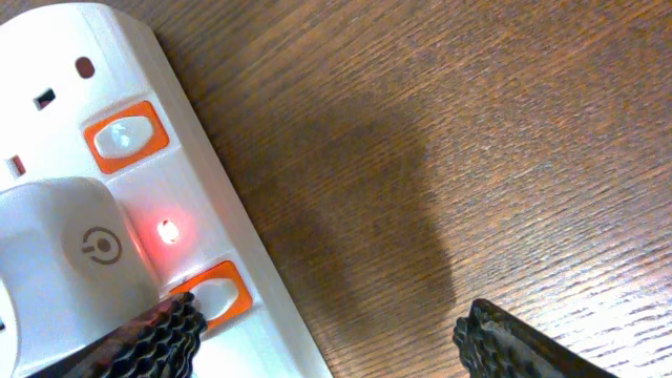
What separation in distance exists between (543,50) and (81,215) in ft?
0.424

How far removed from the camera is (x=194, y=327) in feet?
0.305

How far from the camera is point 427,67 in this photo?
4.13 inches

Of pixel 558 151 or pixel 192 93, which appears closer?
pixel 558 151

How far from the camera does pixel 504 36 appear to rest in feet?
0.327

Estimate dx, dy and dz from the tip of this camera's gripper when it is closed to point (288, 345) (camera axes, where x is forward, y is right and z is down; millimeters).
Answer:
(5, -13, 12)

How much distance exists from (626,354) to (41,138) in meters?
0.187

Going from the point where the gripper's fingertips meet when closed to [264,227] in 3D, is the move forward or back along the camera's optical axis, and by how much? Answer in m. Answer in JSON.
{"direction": "forward", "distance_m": 0.024}

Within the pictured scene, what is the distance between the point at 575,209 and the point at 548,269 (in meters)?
0.019

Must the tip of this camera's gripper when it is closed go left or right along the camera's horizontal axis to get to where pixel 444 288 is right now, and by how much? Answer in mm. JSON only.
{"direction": "right", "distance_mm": 36}

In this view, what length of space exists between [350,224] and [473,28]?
0.233ft

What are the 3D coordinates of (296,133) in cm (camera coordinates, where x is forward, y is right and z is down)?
(11.6, -1.2, -1.8)

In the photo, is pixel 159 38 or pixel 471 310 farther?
pixel 159 38

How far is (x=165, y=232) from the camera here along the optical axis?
99 mm

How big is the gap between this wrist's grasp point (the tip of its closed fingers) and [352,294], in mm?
22

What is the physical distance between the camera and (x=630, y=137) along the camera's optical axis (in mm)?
94

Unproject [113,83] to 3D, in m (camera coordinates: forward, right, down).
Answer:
(0.100, -0.065, -0.031)

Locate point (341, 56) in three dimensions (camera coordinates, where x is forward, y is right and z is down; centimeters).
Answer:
(11.1, 0.3, -4.3)

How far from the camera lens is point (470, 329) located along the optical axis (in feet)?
0.306

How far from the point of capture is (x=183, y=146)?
0.100 m

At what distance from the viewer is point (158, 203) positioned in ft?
0.324

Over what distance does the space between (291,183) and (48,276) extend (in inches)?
2.66

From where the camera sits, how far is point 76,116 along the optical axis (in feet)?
0.334
